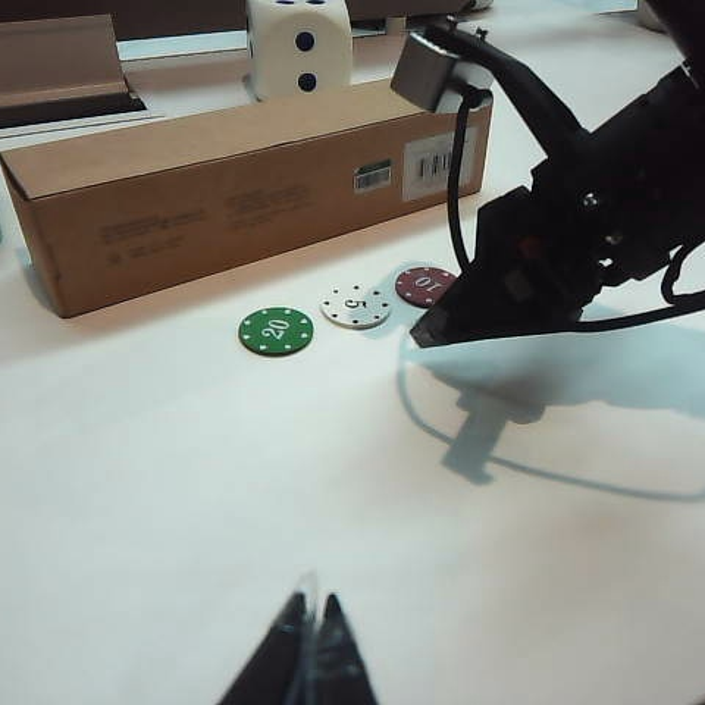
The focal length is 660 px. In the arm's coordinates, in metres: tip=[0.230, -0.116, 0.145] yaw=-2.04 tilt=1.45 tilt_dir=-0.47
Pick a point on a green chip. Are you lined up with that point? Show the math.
Green chip: pixel (270, 331)
Spot straight below the gripper: below the picture
Offset right in the picture ≈ -0.049 m
Offset up in the picture ≈ 0.230 m
Picture right, in the arm's axes = (cos(yaw), sin(yaw)) = (cos(-2.04), sin(-2.04)) = (-0.452, -0.892)
Picture up, in the arm's axes = (-sin(yaw), cos(yaw)) = (0.892, -0.452)
Move = offset right × picture right + offset up × picture up = -0.049 × (-0.452, -0.892) + 0.230 × (0.892, -0.452) = (0.227, -0.060) m
Goal = tip + move = (0.230, -0.116) + (0.227, -0.060) = (0.457, -0.176) m
Distance to move = √(0.227² + (-0.060)²) = 0.235 m
Lined up (within 0.02 m)? 0.235 ≥ 0.02, so no
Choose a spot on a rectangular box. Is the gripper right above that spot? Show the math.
Rectangular box: pixel (131, 212)
Spot straight below the gripper: below the picture
Offset right in the picture ≈ -0.118 m
Offset up in the picture ≈ 0.259 m
Picture right, in the arm's axes = (cos(yaw), sin(yaw)) = (cos(-2.04), sin(-2.04)) = (-0.452, -0.892)
Picture up, in the arm's axes = (-sin(yaw), cos(yaw)) = (0.892, -0.452)
Move = offset right × picture right + offset up × picture up = -0.118 × (-0.452, -0.892) + 0.259 × (0.892, -0.452) = (0.284, -0.012) m
Goal = tip + move = (0.230, -0.116) + (0.284, -0.012) = (0.514, -0.128) m
Distance to move = √(0.284² + (-0.012)²) = 0.284 m
Lined up (within 0.02 m)? 0.284 ≥ 0.02, so no
